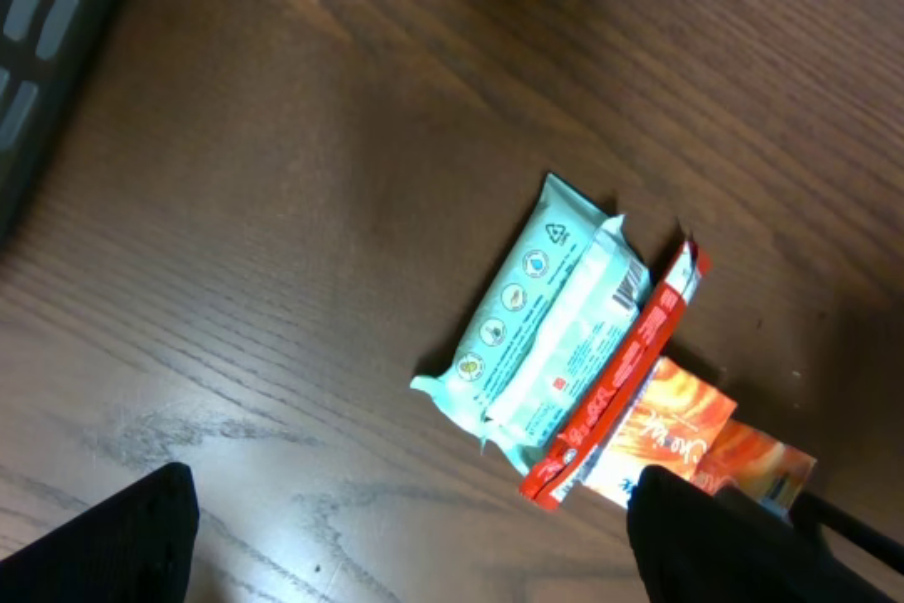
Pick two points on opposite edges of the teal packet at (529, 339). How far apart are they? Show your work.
Real size ≈ 12.3 cm
Endpoints: (469, 432), (610, 218)
Apparent size = √((610 - 469)² + (432 - 218)²) = 256 px
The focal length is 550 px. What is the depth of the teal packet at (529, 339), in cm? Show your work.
Depth = focal length · real size / apparent size = 550 · 12.3 / 256 = 26.4 cm
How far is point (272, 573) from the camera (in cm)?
27.4
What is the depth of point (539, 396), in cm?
25.5
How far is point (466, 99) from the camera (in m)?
0.262
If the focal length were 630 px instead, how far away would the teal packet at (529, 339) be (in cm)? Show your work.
Depth = focal length · real size / apparent size = 630 · 12.3 / 256 = 30.3 cm
